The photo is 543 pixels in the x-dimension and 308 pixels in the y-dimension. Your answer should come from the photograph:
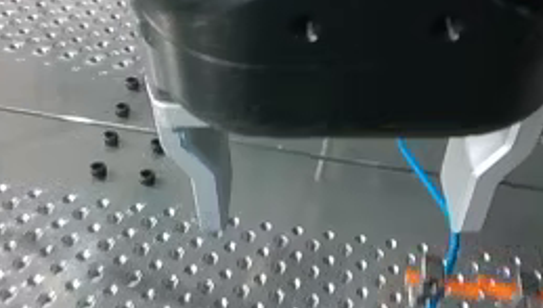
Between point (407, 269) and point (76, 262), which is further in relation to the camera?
point (407, 269)

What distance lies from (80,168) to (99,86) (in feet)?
0.28

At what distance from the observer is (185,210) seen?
394mm

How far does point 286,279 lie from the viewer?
1.198 feet

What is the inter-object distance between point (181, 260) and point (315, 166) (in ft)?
0.40

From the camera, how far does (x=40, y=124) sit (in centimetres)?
43.2

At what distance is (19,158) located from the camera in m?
0.41

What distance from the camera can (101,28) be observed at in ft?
1.71

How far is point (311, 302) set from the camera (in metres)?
0.36

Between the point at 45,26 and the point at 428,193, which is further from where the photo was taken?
the point at 45,26

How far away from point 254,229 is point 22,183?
5.67 inches

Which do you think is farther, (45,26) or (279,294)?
(45,26)

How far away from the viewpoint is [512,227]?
1.379 ft

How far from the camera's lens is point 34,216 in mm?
376

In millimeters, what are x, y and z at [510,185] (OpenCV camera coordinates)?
(171, 23, 452)

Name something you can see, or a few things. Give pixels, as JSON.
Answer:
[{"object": "cable", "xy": [453, 252]}, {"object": "clip", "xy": [458, 288]}]

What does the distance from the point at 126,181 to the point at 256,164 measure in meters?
0.09

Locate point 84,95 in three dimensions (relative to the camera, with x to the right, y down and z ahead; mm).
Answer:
(-132, -42, 460)
